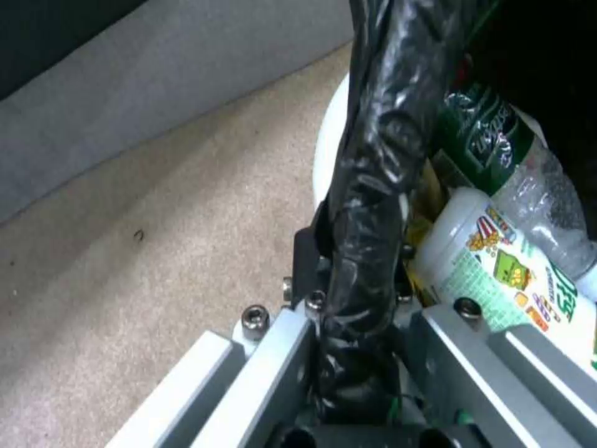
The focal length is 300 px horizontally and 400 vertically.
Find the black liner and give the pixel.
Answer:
(367, 218)

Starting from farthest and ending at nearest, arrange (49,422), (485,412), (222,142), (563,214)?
1. (222,142)
2. (49,422)
3. (563,214)
4. (485,412)

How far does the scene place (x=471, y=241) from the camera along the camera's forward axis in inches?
6.16

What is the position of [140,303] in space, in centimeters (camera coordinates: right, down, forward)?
(-21.2, 7.8, 40.6)

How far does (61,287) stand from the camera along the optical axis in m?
0.44

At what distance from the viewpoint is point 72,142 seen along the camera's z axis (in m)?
0.46

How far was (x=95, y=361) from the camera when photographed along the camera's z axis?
384mm

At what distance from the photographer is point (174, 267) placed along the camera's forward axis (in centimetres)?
42.6

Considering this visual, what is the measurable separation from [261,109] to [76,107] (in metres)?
0.27

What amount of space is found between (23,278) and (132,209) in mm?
177

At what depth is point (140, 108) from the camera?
18.07 inches

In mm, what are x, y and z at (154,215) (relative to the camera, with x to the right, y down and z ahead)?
(-221, -13, 467)

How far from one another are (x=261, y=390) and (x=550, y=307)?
149mm

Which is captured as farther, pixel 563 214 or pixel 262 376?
pixel 563 214

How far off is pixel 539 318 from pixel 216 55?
43.0 cm

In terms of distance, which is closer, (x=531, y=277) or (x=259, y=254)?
(x=531, y=277)

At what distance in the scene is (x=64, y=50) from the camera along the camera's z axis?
0.32 meters

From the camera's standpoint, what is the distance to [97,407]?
1.185 ft
